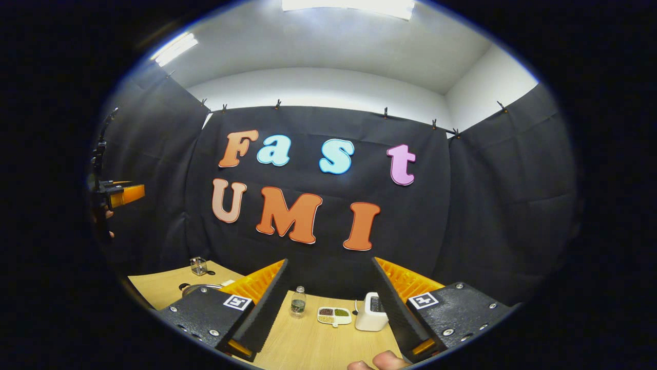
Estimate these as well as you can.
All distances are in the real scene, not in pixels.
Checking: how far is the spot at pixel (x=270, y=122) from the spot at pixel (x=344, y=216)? Approximately 32.0 inches
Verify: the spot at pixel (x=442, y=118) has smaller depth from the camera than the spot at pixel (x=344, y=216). No
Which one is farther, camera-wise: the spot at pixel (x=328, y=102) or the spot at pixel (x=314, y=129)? The spot at pixel (x=328, y=102)
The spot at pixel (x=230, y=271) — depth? Approximately 30.1 inches
